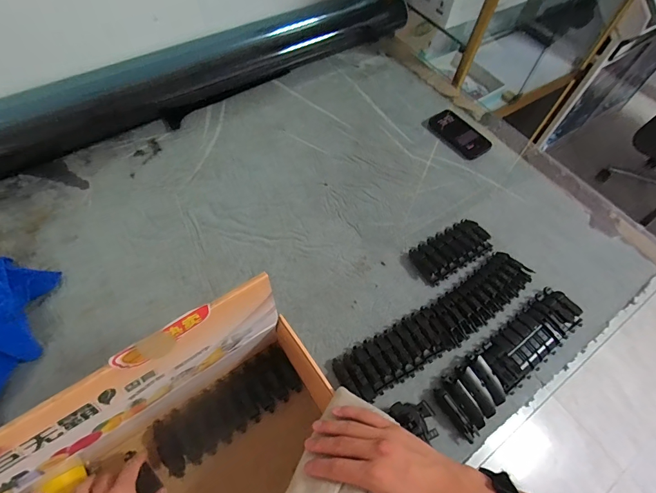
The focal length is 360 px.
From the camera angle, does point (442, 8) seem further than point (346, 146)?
Yes

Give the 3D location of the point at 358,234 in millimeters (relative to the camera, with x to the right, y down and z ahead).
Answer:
(63, -25, 741)

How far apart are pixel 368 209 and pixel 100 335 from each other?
1.792 feet

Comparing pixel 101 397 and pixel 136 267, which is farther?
pixel 136 267

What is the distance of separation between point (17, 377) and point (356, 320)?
54.6 cm

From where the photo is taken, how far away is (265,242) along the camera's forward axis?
710mm

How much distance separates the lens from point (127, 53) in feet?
3.790

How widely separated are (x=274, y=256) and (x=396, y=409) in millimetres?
339

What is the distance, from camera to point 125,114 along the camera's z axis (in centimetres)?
85.0

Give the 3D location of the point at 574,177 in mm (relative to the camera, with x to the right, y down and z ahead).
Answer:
(581, -162, 850)

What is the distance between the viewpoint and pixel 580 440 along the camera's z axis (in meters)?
1.470

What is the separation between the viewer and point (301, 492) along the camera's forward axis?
0.380m

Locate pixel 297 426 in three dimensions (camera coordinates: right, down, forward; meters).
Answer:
(-0.046, 0.273, 0.547)

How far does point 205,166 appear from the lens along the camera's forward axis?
0.812 meters

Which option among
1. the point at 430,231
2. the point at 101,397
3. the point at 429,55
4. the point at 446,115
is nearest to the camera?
the point at 101,397

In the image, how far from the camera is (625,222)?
778 mm

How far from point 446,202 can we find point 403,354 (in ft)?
1.246

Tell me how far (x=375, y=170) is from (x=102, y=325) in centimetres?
61.9

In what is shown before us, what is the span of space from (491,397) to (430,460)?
0.236 m

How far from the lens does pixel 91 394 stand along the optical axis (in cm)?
35.4

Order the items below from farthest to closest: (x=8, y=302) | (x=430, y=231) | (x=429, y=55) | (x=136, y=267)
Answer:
(x=429, y=55), (x=430, y=231), (x=136, y=267), (x=8, y=302)

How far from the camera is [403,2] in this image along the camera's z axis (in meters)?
1.130

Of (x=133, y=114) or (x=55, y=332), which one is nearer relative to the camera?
(x=55, y=332)
